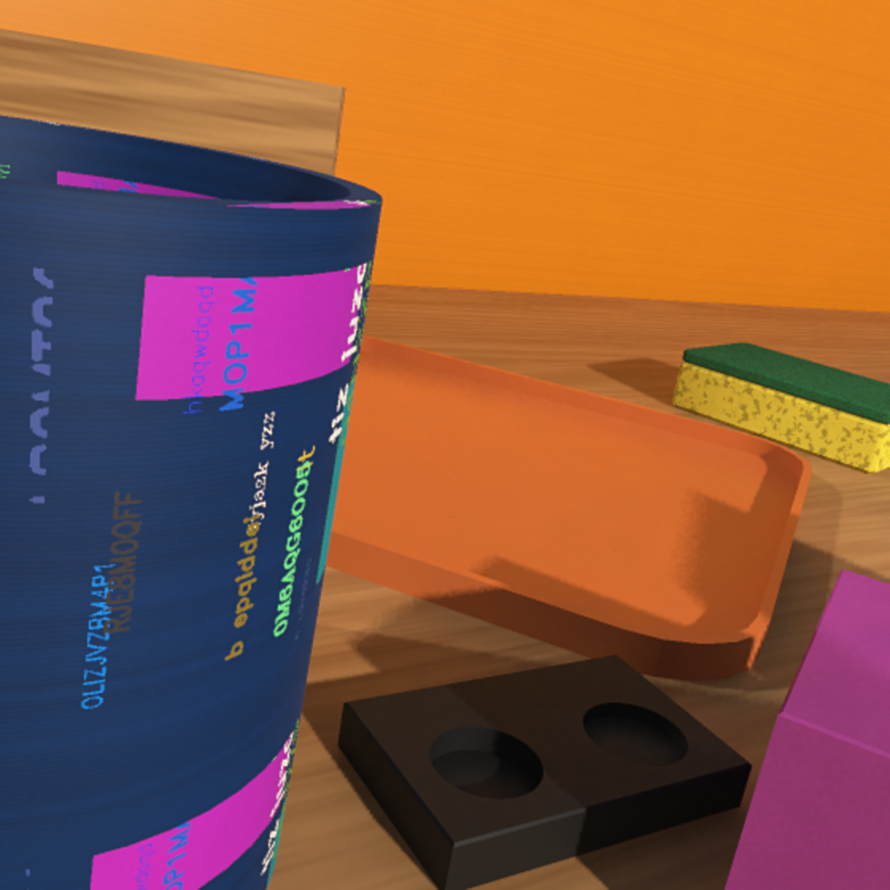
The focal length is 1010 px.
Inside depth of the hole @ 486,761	0.5 cm
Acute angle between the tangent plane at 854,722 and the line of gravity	90 deg
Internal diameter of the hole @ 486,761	2.1 cm
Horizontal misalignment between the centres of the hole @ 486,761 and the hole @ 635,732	3.5 cm
